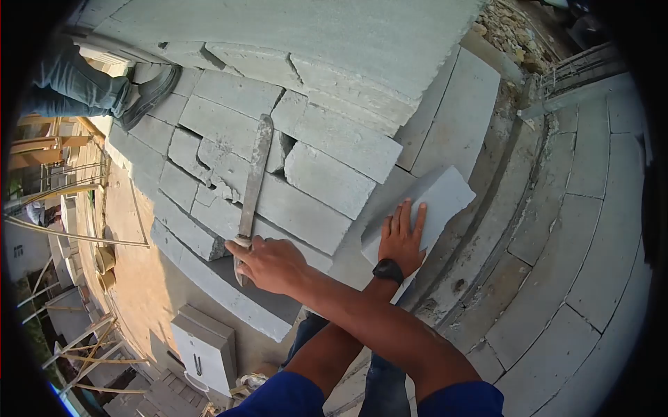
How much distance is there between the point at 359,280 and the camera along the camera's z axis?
671 mm

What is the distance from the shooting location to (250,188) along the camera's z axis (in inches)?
18.69

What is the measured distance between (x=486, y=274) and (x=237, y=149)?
1.002 meters

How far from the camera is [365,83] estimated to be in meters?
0.244

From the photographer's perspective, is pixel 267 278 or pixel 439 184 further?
pixel 439 184

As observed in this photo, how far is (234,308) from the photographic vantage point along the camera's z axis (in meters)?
0.544

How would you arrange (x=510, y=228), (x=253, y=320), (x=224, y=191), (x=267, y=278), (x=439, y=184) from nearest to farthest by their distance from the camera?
(x=267, y=278)
(x=439, y=184)
(x=224, y=191)
(x=253, y=320)
(x=510, y=228)

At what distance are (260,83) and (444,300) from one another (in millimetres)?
1054

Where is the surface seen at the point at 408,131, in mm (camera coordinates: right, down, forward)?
(235, -258, 611)

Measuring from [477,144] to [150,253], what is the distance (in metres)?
1.878

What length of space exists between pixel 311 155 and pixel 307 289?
0.292m

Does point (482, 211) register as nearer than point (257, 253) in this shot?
No

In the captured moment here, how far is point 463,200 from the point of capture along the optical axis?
0.438 metres

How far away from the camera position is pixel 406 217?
1.454 ft

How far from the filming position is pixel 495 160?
750 mm

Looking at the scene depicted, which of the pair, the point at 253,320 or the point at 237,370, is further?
the point at 237,370

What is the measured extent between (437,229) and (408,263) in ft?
0.355

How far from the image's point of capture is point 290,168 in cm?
47.2

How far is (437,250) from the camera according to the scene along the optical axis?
83.0cm

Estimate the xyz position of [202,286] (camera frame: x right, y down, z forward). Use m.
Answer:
(-0.408, 0.228, 0.544)

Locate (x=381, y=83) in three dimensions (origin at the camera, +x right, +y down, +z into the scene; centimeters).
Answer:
(6.1, -16.9, 23.7)

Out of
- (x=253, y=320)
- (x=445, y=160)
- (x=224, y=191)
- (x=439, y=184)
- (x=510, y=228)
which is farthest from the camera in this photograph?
(x=510, y=228)

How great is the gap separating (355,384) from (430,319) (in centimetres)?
61.1
